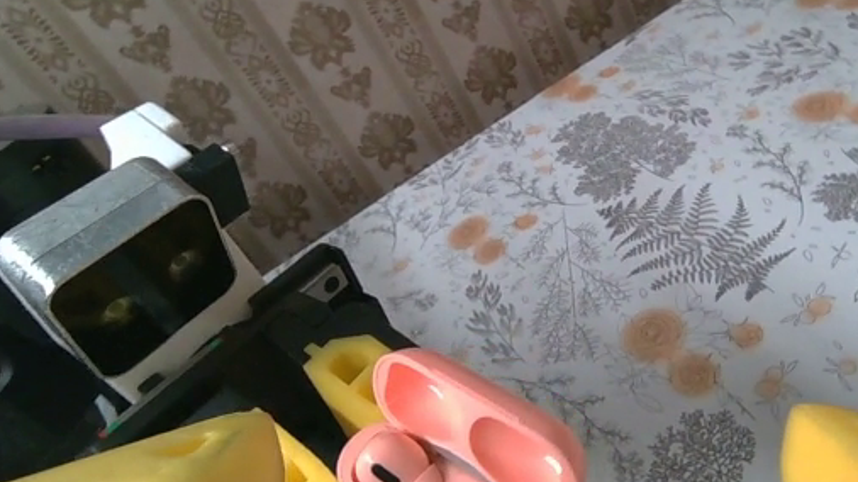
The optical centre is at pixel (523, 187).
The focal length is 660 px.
Give the coordinates of the gripped earbud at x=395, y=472 relative to where the fingertips meet when the gripper is closed, in mm, camera axes x right, y down, z forward.
Answer: (-31, 30, 58)
